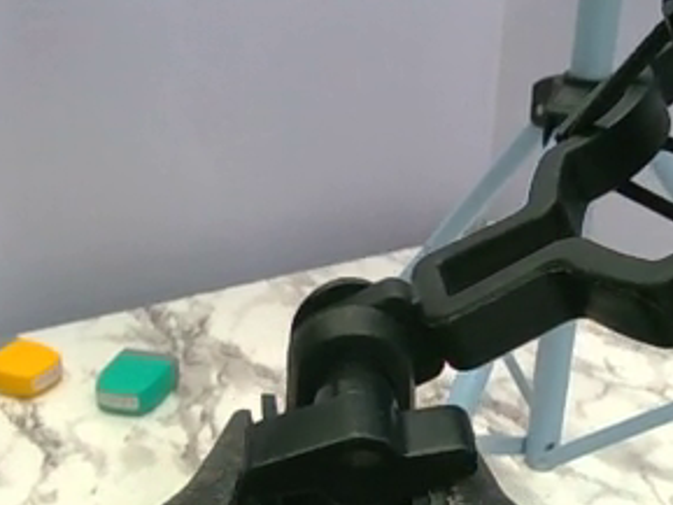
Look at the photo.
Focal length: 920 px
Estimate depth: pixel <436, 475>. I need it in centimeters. It's about 10.8 centimeters away.
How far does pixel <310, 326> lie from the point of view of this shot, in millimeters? That's 122 millimeters.
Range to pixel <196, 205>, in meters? It's roughly 0.812 meters from the lens.
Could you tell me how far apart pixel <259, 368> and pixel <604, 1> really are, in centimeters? Looks like 37.9 centimeters.
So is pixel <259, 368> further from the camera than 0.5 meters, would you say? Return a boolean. True
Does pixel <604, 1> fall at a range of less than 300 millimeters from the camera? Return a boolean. False
